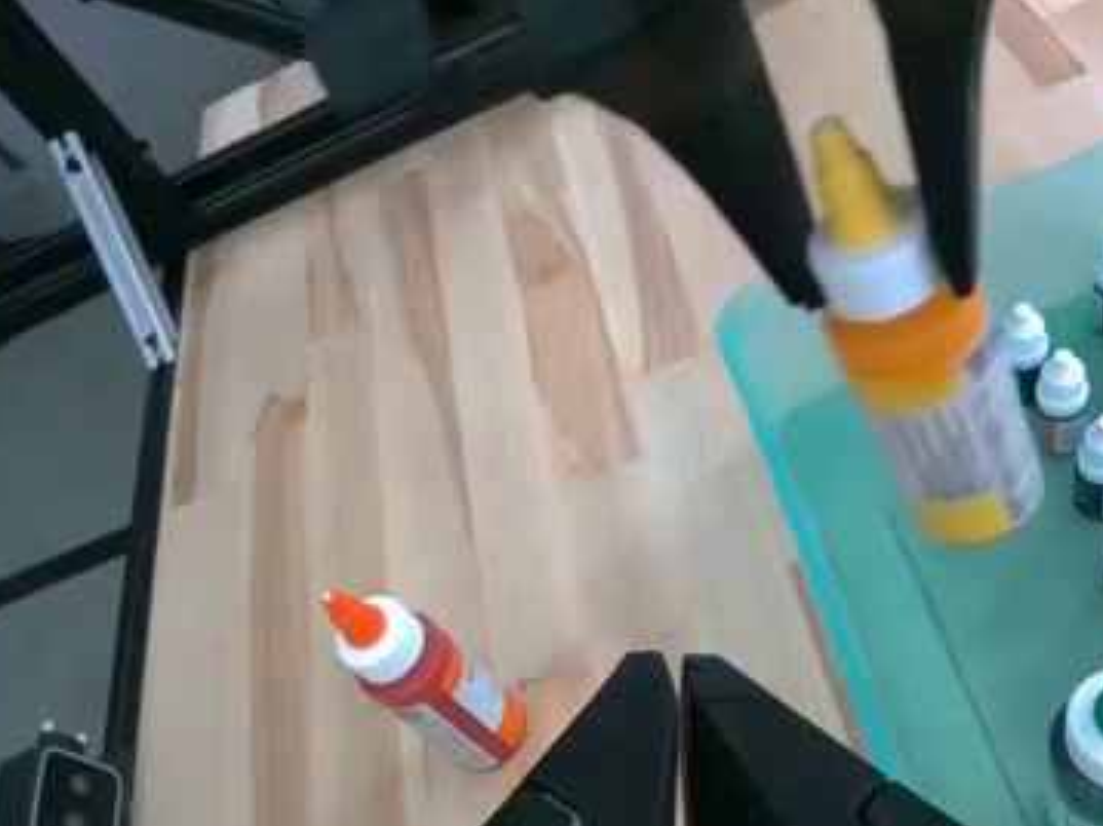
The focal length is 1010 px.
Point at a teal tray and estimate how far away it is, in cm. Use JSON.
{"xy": [975, 630], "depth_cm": 36.6}
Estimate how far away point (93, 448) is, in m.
2.118
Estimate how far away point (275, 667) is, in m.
0.477
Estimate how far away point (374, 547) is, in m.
0.495
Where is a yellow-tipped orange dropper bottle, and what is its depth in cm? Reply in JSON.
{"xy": [932, 383], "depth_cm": 21.8}
